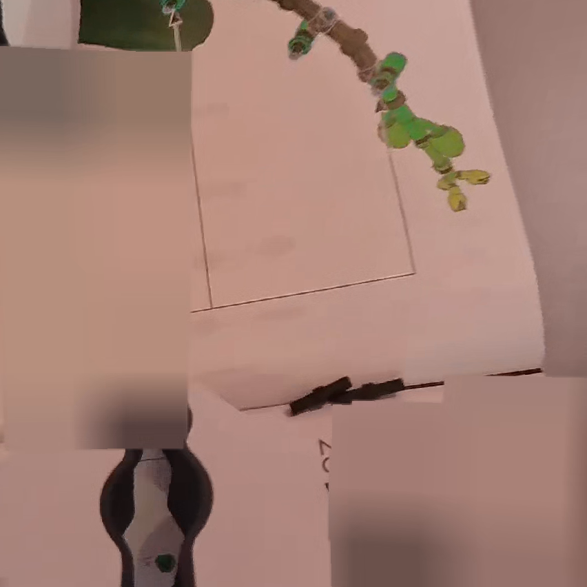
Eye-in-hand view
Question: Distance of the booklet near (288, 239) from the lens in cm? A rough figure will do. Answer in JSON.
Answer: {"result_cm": 16}

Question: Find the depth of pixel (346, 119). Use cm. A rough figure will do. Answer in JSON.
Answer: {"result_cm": 18}

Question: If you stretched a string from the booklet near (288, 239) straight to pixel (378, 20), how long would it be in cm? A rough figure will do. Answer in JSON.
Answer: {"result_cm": 7}

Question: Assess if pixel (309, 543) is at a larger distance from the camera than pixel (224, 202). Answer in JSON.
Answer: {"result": false}

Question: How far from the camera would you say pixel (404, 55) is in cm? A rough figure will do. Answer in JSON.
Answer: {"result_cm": 18}

